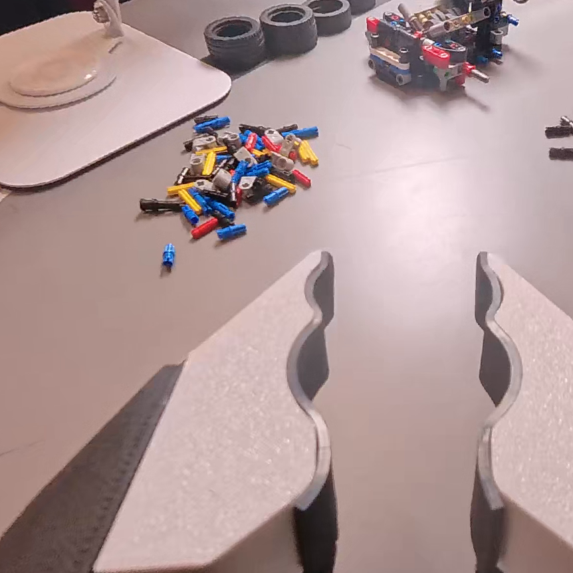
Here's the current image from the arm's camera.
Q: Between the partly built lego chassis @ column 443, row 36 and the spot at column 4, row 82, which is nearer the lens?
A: the partly built lego chassis @ column 443, row 36
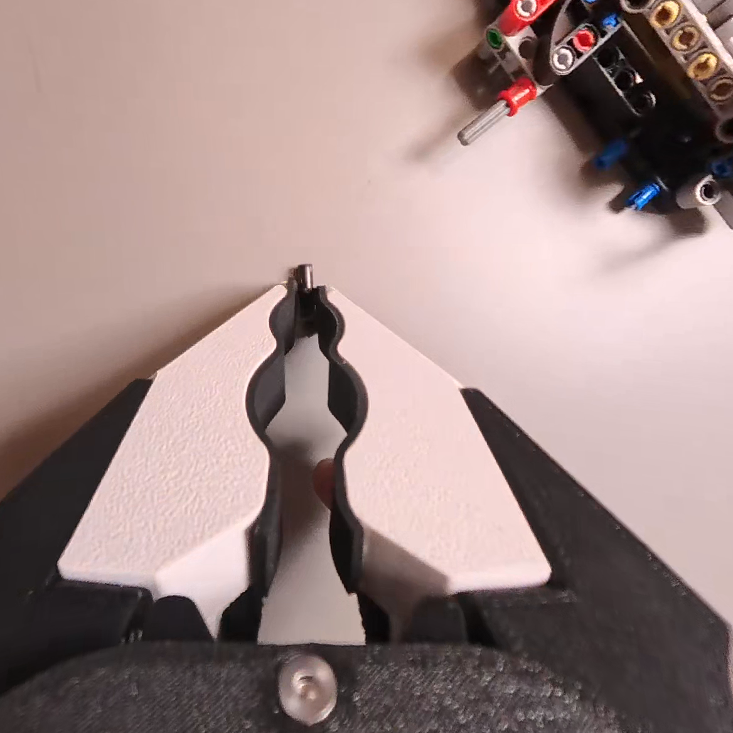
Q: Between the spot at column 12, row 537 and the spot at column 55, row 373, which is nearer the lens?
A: the spot at column 12, row 537
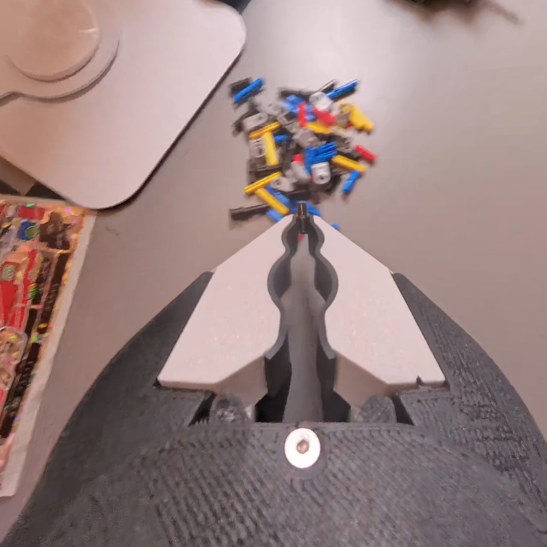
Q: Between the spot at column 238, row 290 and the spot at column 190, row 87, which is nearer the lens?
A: the spot at column 238, row 290
